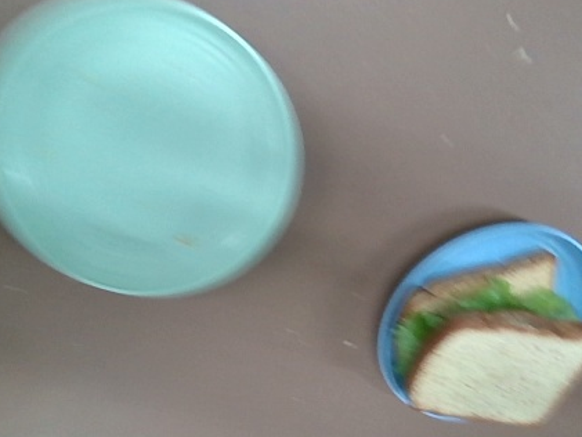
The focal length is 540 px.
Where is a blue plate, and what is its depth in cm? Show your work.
Pixel: (134, 137)
Edges: (51, 266), (215, 19)
Size in pixels = √((215 - 51)² + (266 - 19)²) = 296 px
Physical size ≈ 19.9 cm
Distance from the camera = focal length × physical size / size in pixels = 540 × 19.9 / 296 = 36.3 cm
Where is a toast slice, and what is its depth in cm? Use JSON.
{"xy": [494, 365], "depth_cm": 42.4}
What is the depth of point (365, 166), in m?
0.398
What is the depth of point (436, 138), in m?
0.395
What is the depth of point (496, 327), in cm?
40.4
